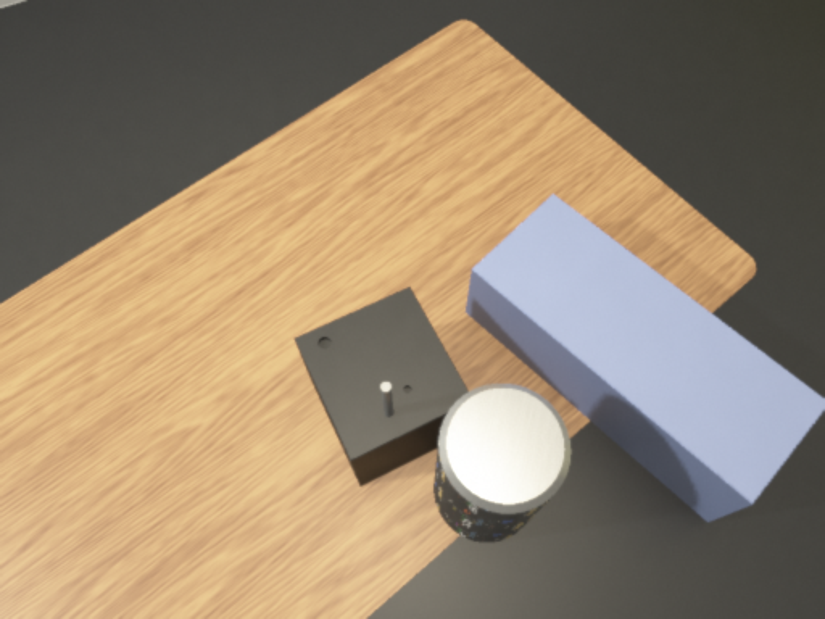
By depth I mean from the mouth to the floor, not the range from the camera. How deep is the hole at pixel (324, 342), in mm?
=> 4 mm
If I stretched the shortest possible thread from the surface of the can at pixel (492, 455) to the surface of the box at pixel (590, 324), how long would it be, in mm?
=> 52 mm
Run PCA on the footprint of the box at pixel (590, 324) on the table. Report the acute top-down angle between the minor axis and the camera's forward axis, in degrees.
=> 45°
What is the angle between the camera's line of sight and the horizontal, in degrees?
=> 65°
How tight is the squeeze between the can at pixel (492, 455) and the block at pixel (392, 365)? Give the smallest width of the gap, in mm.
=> 5 mm
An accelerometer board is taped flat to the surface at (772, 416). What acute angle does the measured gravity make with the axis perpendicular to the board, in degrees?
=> 0°
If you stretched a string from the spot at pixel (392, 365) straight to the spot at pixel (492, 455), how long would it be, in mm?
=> 96 mm
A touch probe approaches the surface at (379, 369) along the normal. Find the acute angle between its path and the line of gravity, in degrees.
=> 0°
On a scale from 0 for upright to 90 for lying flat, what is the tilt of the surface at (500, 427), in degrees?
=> 90°
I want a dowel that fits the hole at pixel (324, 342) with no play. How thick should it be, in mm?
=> 8 mm
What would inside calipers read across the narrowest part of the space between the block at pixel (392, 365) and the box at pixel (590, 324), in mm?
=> 42 mm
